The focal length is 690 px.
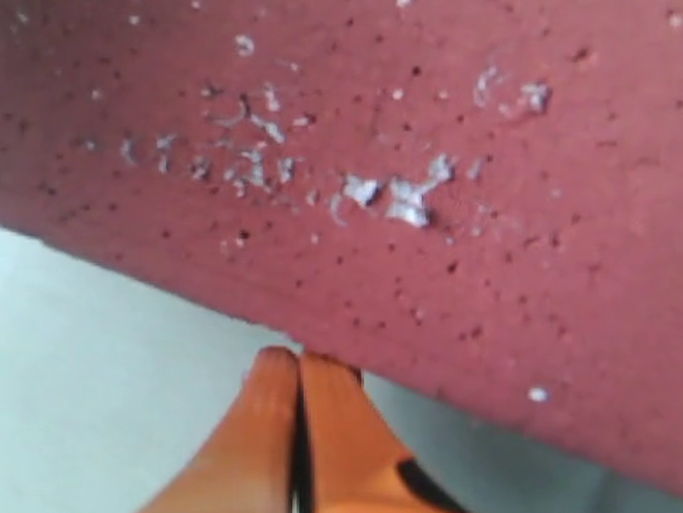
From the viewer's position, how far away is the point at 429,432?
159mm

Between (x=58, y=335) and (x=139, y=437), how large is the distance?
0.034m

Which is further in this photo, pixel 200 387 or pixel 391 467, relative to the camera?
pixel 200 387

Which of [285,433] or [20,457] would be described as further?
[20,457]

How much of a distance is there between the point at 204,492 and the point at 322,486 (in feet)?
0.042

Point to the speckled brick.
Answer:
[350,115]

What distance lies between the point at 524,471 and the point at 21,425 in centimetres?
12.5

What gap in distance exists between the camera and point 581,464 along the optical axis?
0.503ft

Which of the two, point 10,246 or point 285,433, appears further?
point 10,246

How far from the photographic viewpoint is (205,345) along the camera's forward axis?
169 millimetres

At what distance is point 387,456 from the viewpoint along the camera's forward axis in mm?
84

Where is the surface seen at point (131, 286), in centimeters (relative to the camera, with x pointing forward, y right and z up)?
(17.4, -5.3, -0.7)

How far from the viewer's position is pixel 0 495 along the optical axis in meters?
0.183

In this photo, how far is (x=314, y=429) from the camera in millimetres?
90

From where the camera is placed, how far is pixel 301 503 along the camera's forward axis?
0.340 feet

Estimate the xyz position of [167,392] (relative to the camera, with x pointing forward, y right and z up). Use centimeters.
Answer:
(17.2, -4.3, -3.4)

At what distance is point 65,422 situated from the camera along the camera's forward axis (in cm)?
17.8

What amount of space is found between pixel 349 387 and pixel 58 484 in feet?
0.373
